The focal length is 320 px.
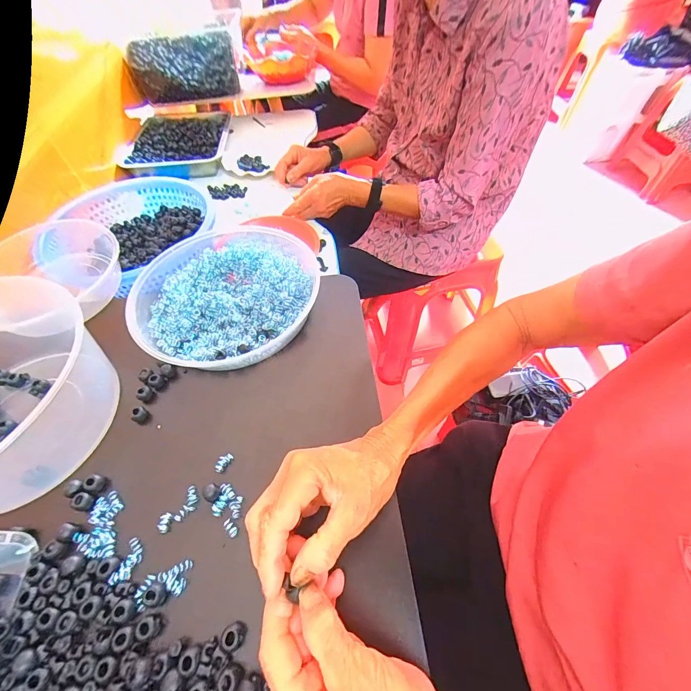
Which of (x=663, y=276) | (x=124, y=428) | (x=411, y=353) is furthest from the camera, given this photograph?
(x=411, y=353)

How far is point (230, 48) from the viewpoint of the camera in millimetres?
923

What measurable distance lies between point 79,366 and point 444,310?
4.341 ft

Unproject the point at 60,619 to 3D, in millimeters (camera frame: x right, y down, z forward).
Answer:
(-214, 206, 243)

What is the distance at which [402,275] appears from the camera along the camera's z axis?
0.779 meters

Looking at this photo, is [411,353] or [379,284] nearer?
[379,284]

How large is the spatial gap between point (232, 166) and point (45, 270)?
0.502 metres

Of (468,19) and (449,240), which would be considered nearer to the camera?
(468,19)

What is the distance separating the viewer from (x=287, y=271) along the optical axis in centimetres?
42.2

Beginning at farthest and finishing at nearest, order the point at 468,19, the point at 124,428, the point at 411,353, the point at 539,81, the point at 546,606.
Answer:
the point at 411,353 → the point at 539,81 → the point at 468,19 → the point at 124,428 → the point at 546,606

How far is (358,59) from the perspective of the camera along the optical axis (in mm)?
1041

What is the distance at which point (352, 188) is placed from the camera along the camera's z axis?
25.37 inches

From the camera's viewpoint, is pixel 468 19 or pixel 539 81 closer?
pixel 468 19

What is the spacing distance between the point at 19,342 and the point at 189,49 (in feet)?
3.456

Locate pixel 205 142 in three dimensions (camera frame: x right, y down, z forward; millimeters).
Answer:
(-381, -553, 881)

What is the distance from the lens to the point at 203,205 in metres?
0.597

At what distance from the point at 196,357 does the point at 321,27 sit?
2.040 metres

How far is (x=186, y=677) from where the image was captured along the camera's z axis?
0.729 feet

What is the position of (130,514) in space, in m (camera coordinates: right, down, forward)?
(-0.191, 0.150, 0.288)

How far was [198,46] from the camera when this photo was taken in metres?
0.970

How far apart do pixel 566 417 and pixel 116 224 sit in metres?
0.786

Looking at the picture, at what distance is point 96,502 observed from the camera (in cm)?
29.1

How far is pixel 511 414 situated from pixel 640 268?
0.531 m
